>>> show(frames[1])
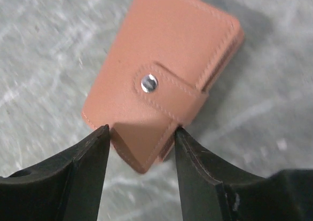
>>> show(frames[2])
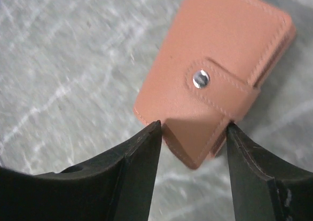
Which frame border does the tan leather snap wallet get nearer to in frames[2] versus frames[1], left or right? right
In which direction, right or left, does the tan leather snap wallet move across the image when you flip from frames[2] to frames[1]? left
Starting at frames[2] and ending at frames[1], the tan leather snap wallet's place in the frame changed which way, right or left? left
